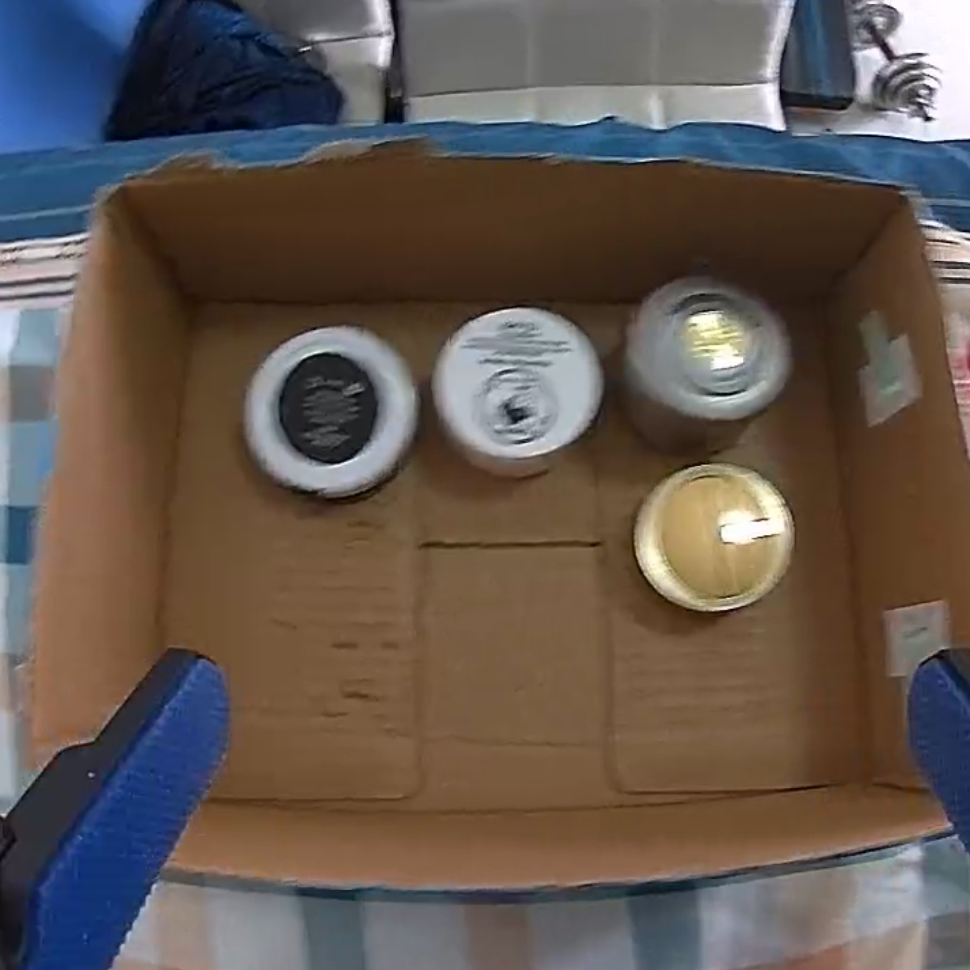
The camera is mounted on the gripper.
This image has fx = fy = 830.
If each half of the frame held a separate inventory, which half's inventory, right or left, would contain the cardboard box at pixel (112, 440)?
Left
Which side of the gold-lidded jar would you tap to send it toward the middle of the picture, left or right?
Right
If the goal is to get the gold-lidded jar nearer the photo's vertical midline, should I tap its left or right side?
Right
